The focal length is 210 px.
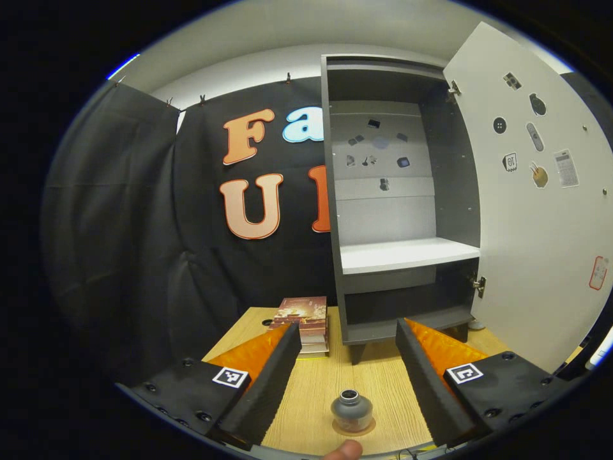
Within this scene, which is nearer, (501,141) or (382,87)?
(501,141)

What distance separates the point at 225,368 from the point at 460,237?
25.95 inches

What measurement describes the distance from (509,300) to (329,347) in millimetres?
564

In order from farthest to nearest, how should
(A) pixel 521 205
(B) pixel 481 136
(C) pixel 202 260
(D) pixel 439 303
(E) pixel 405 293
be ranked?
(C) pixel 202 260 > (E) pixel 405 293 > (D) pixel 439 303 > (B) pixel 481 136 > (A) pixel 521 205

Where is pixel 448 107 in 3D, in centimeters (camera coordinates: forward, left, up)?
(41.2, -40.6, 44.3)

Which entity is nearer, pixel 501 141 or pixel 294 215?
pixel 501 141

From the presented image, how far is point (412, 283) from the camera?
674mm

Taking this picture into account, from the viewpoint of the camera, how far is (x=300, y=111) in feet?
2.973

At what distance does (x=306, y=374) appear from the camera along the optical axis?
17.96 inches

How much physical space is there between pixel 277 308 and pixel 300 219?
511 mm

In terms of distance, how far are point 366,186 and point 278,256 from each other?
1.758 feet

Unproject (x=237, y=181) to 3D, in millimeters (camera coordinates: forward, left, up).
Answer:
(963, 349, 266)

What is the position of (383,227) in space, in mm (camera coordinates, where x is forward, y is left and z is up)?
(692, -269, 12)

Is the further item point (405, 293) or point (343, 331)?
point (405, 293)

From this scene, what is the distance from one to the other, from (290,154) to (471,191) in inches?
30.55

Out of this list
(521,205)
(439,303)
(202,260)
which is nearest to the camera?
(521,205)

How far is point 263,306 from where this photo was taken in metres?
1.018

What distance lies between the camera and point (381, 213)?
688mm

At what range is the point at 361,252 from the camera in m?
0.545

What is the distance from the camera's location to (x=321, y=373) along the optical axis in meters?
0.453

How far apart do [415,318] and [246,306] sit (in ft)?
2.921

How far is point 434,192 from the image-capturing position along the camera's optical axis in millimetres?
647

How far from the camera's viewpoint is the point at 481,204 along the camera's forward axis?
0.355m
